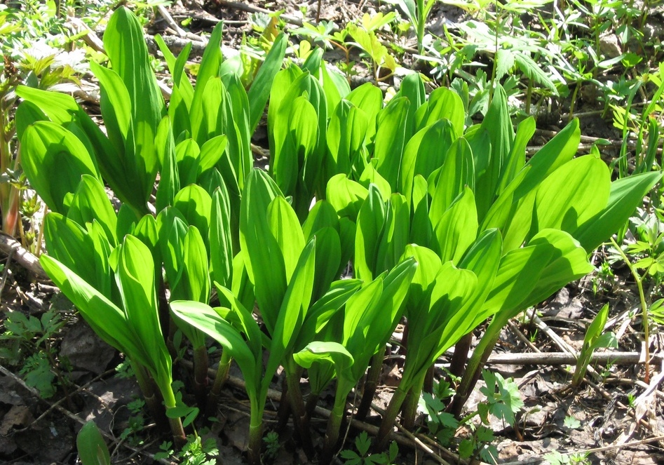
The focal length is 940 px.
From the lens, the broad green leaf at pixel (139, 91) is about 87.5 cm away.
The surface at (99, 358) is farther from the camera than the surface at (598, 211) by 15.4 cm.
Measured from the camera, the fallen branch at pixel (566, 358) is 99.1 cm away.
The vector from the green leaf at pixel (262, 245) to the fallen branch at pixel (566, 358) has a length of 40.3 cm.
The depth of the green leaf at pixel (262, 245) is 75.6 cm.
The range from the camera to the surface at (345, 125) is 86.1 cm.
